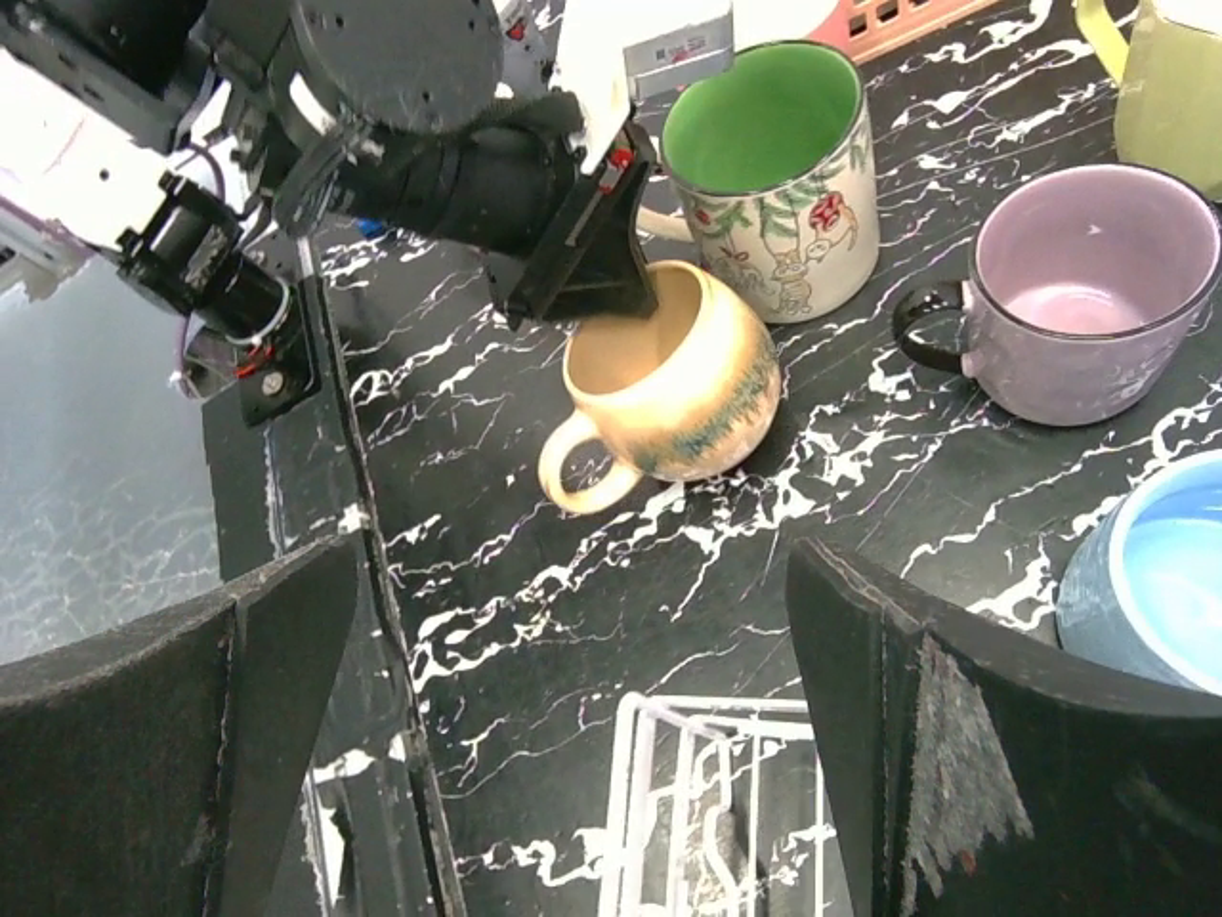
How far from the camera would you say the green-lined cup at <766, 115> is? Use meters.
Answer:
0.41
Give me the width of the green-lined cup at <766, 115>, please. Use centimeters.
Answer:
10
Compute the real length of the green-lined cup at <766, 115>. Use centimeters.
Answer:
15
